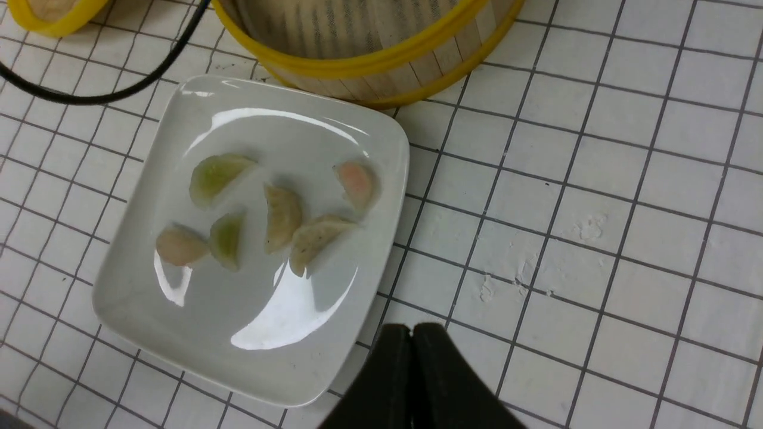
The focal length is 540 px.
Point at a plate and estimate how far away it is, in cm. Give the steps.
Pixel: (255, 326)
Endpoints: (199, 376), (313, 95)
Size in the image = √((313 - 199)² + (376 - 95)²) = 303 px
Physical size ≈ 23.8 cm
Depth = focal length · physical size / size in the image = 540 · 23.8 / 303 = 42.4 cm
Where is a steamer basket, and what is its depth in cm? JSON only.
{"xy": [382, 79], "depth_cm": 39.3}
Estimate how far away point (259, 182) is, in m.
0.451
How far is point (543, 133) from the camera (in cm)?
39.8
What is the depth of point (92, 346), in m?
0.469
